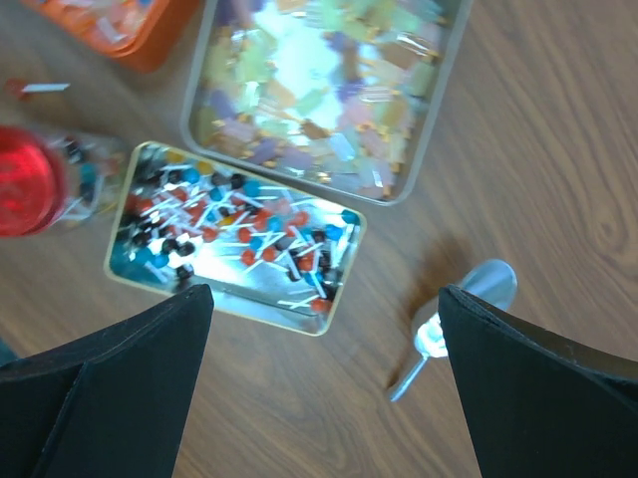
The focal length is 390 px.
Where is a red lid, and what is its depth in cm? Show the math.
Position in the image: (32, 181)
Edge pixels: (32, 134), (32, 232)
Size in pixels = 232 − 134 = 98 px
Physical size ≈ 5.5 cm
Depth = focal length × physical size ÷ size in pixels = 390 × 5.5 ÷ 98 = 21.9 cm
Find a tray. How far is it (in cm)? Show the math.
Position in the image: (200, 221)
Edge pixels: (119, 205), (344, 278)
Size in pixels = √((344 − 119)² + (278 − 205)²) = 237 px
Physical size ≈ 19.9 cm
Depth = focal length × physical size ÷ size in pixels = 390 × 19.9 ÷ 237 = 32.7 cm
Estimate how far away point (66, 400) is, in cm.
6.7
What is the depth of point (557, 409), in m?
0.07
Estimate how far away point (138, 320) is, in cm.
10.5
